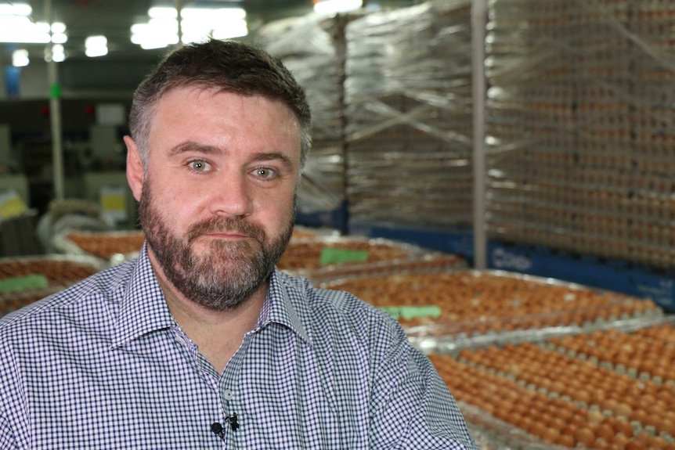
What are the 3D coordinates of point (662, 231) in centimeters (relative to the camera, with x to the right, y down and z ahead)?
(144, 3, 364)

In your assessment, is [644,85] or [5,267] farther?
[5,267]

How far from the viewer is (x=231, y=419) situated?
152 cm

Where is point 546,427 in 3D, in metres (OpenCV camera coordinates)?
(0.63, 0.61, 2.47)

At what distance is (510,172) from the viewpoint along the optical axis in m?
4.59

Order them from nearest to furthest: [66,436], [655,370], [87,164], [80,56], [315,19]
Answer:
[66,436] < [655,370] < [315,19] < [87,164] < [80,56]

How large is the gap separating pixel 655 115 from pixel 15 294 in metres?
3.30

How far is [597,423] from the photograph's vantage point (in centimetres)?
253

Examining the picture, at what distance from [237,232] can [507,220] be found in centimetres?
333

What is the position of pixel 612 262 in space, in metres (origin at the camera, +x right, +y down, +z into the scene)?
(1.37, 0.19, 4.07)

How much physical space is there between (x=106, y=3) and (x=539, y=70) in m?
7.73

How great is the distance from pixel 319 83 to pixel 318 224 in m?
1.16

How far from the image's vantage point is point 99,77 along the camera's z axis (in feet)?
50.3

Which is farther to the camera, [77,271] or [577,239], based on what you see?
[77,271]

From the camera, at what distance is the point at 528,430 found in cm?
247

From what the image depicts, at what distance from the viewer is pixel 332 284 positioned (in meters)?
4.48

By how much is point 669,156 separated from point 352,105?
276 cm

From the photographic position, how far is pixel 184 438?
57.6 inches

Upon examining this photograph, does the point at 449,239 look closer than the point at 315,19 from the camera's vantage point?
Yes

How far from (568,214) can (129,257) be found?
2.72 metres

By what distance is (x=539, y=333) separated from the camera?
137 inches

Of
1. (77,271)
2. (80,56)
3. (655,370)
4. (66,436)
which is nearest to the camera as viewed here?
(66,436)

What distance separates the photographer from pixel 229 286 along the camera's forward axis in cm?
157
